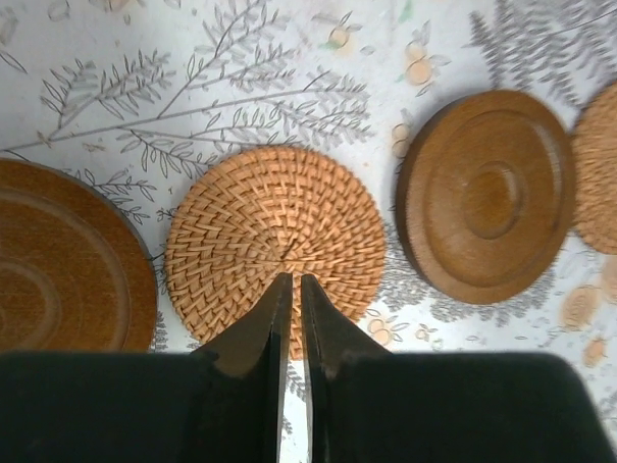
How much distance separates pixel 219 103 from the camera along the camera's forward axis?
161 millimetres

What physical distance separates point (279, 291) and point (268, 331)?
0.102ft

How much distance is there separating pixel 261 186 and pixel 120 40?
76 millimetres

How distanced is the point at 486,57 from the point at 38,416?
0.225 m

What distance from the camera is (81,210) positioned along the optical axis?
0.141 meters

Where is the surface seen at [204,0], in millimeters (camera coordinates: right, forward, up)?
(-41, 153, 90)

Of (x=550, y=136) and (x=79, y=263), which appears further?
(x=550, y=136)

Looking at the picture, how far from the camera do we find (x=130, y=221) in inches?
6.18

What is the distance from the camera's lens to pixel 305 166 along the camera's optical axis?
170 mm

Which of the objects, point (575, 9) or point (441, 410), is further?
point (575, 9)

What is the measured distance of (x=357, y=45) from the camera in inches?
6.91

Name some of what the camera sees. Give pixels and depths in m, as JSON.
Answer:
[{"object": "tan woven round coaster", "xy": [276, 232], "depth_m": 0.172}]

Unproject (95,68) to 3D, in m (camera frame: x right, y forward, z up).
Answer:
(-0.079, 0.145, 0.060)

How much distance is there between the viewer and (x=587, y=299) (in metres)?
0.252

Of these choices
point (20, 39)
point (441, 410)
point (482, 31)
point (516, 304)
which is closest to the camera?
point (441, 410)

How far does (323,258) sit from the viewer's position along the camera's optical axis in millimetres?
181

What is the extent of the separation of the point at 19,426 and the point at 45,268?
13.6cm

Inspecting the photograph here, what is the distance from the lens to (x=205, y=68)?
0.516ft
